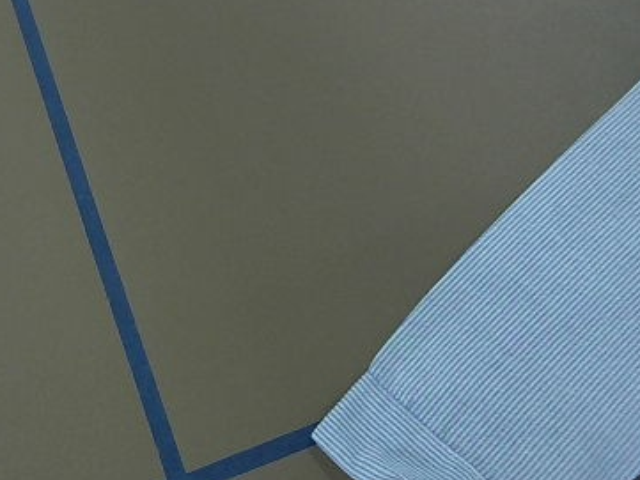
* **the surface at (571, 84) depth estimate:** 47.0 cm
* **3D distance between the surface at (286, 2) and the surface at (128, 410):** 24.9 cm
* **foreground pick, the surface at (128, 410) vs the surface at (286, 2):** the surface at (128, 410)
* **the surface at (213, 312) depth from viewpoint:** 43.1 cm
* **camera depth of the surface at (110, 215):** 44.5 cm
* **est. distance the surface at (110, 215) to the surface at (0, 64):** 12.0 cm
